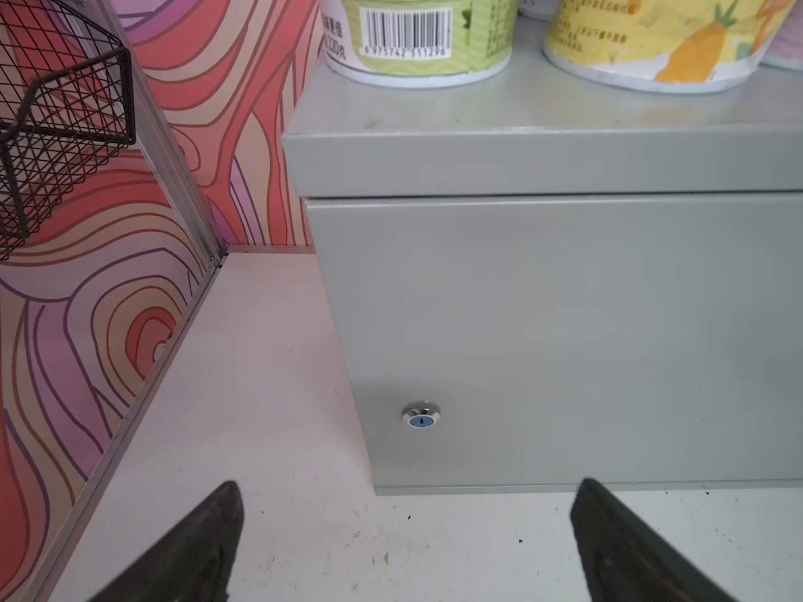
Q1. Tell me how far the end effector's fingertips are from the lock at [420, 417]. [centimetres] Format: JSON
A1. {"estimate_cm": 13.6}

